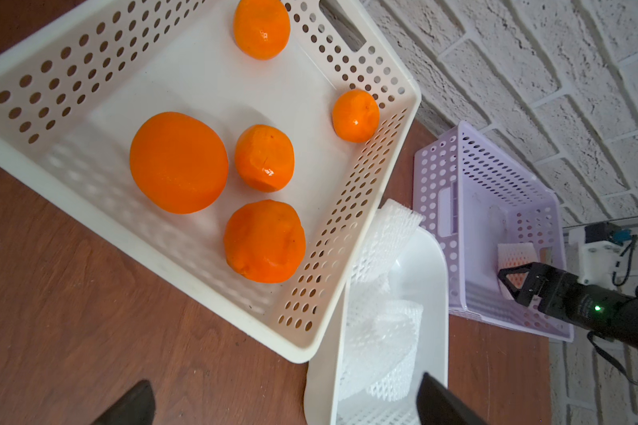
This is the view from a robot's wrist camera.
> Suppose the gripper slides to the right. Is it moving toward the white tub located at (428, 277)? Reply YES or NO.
YES
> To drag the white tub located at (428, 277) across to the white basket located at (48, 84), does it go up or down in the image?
up
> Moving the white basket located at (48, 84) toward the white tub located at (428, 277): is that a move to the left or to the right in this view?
right
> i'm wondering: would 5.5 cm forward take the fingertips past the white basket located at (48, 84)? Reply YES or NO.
NO
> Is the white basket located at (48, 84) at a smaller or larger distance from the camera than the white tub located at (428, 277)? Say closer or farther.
closer
